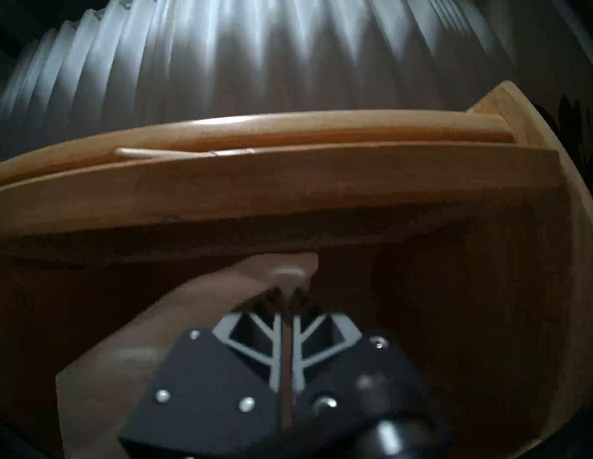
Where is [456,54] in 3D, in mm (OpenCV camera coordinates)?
(821, -884, 1038)

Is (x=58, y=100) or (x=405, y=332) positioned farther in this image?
(x=58, y=100)

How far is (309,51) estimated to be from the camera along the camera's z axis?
43.54 inches

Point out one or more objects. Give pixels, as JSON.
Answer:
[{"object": "shirt", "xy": [179, 320]}]

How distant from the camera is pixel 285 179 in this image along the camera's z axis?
0.09 m

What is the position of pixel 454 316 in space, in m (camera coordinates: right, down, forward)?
(0.136, 0.075, 0.197)

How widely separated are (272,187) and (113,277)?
304 millimetres

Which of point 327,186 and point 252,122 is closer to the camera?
point 327,186

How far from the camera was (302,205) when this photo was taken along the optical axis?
3.72 inches

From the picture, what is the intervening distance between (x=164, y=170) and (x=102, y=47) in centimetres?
179.7

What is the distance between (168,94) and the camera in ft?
3.36

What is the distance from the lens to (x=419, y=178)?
93 millimetres

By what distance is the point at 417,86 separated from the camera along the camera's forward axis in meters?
1.03

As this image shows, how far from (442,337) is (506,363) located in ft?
0.26

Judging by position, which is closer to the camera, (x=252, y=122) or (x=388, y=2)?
(x=252, y=122)

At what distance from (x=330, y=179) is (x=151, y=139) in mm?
99

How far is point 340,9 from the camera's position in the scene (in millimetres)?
1146

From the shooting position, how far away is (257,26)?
1125 mm
